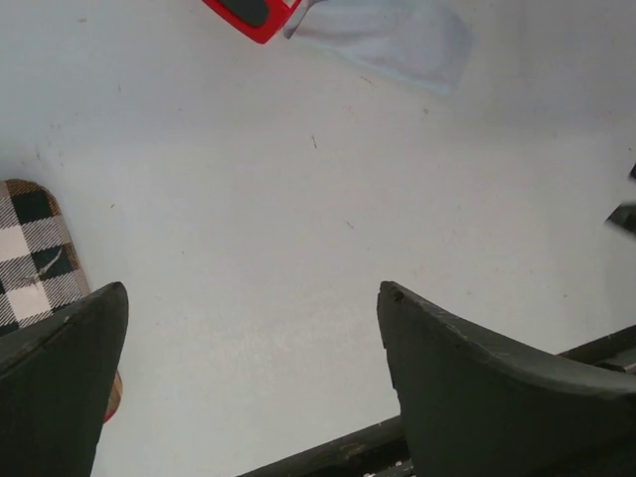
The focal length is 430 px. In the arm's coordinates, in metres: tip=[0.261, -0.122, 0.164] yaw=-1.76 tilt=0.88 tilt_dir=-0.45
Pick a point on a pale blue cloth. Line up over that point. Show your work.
Pale blue cloth: at (404, 37)
Spot straight below the gripper: (187, 257)
Offset right in the image ≈ 0.174 m
Offset up in the image ≈ 0.172 m
Image right, in the arm's axes = (cos(yaw), sin(yaw)) = (cos(-1.76), sin(-1.76)) = (-0.188, -0.982)
Image up, in the arm's axes = (-sin(yaw), cos(yaw)) = (0.982, -0.188)
Move = offset right × image right + offset up × image up = 0.174 × (-0.188, -0.982) + 0.172 × (0.982, -0.188) = (0.136, -0.203) m
Goal = tip + move = (0.261, -0.122) + (0.136, -0.203) = (0.397, -0.325) m
Distance to move = √(0.136² + (-0.203)²) = 0.244 m
Already lined up (within 0.02 m)? 0.244 ≥ 0.02, so no
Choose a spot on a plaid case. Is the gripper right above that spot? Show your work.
Plaid case: at (13, 252)
Spot straight below the gripper: (187, 257)
Offset right in the image ≈ -0.101 m
Offset up in the image ≈ 0.008 m
Image right, in the arm's axes = (cos(yaw), sin(yaw)) = (cos(-1.76), sin(-1.76)) = (-0.188, -0.982)
Image up, in the arm's axes = (-sin(yaw), cos(yaw)) = (0.982, -0.188)
Move = offset right × image right + offset up × image up = -0.101 × (-0.188, -0.982) + 0.008 × (0.982, -0.188) = (0.027, 0.098) m
Goal = tip + move = (0.261, -0.122) + (0.027, 0.098) = (0.288, -0.024) m
Distance to move = √(0.027² + 0.098²) = 0.102 m
Lined up (within 0.02 m)? 0.102 ≥ 0.02, so no
